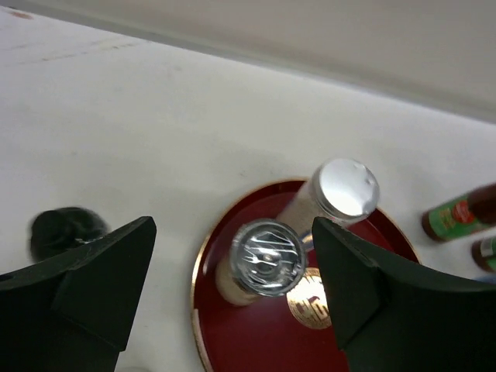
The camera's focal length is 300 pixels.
[request] how far left or right do the fingers have to go to be in line with the silver-lidded jar seen at (339, 193)
A rough figure will do.
[reply] right by 0.09 metres
[request] Need to know: does aligning with the round silver lid seen at (267, 259) require a leftward move of the jaws? Write 1 for yes and 0 for no.
[reply] 0
[request] In the left-right direction, how far is the black-lidded jar seen at (63, 229) from the fingers? A rough figure will do.
[reply] left by 0.12 metres
[request] My fingers vs the round red tray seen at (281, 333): how far apart, left to right? A rough figure will do.
[reply] right by 0.05 metres
